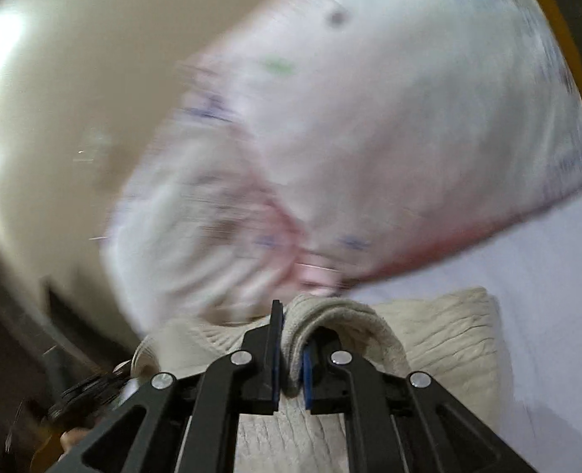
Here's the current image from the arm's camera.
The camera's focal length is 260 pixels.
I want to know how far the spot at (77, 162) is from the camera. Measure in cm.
46.9 centimeters
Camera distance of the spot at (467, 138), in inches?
6.3 inches
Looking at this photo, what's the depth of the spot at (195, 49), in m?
0.314 meters
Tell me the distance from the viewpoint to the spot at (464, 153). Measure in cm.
16.6 centimeters
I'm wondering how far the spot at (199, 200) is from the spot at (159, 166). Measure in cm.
7.9 centimeters
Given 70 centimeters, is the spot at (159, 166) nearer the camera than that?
Yep
